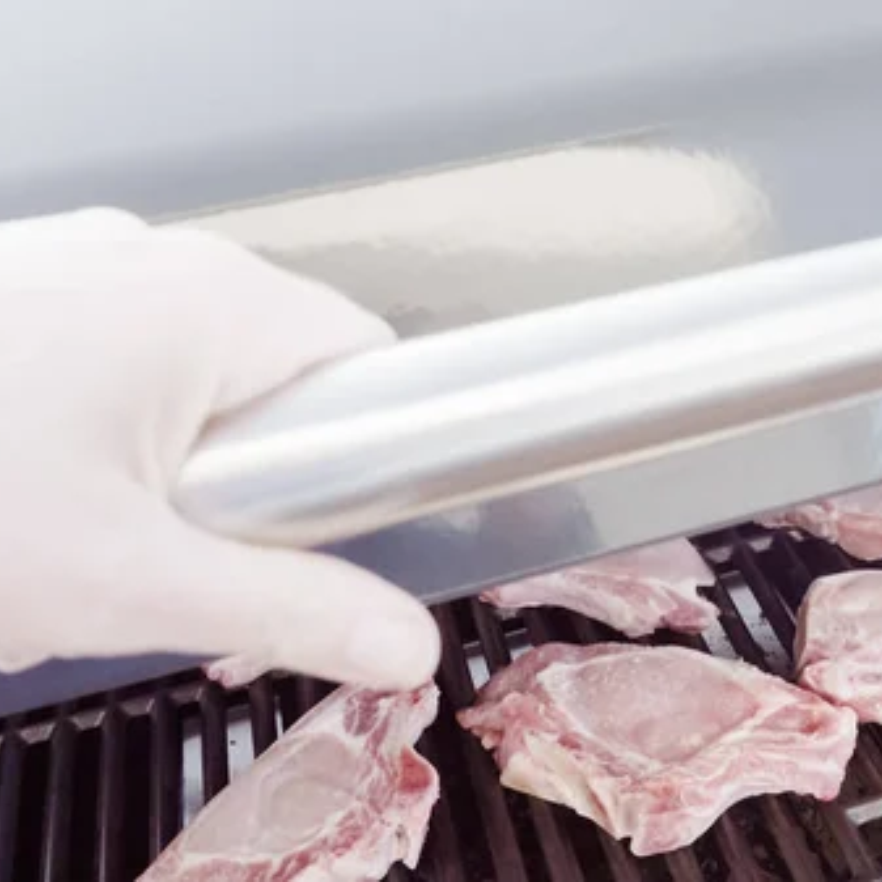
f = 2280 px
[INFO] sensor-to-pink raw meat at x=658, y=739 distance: 87.8 cm
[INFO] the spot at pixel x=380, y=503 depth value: 59.2 cm
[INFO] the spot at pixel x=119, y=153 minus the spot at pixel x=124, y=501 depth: 13.4 cm
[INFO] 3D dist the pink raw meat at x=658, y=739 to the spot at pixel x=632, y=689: 2.6 cm
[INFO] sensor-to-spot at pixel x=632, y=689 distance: 89.4 cm
